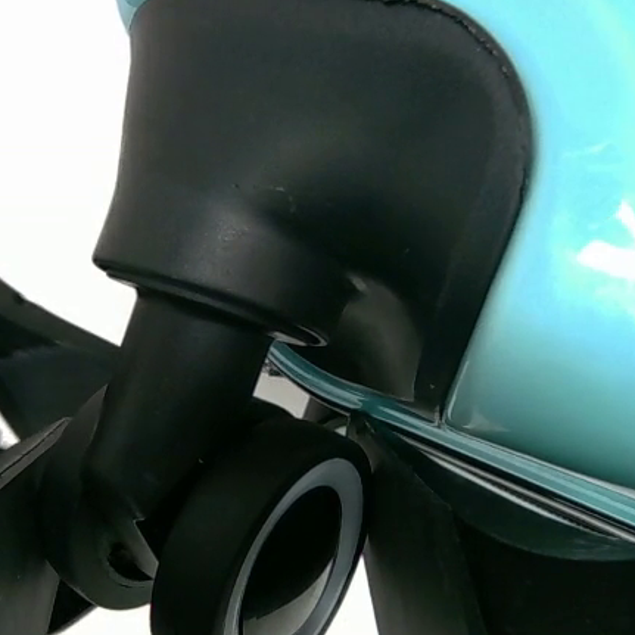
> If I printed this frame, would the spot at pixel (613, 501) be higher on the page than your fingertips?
No.
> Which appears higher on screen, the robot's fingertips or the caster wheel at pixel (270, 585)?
The robot's fingertips.
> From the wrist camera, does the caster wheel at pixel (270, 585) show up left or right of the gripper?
Right.
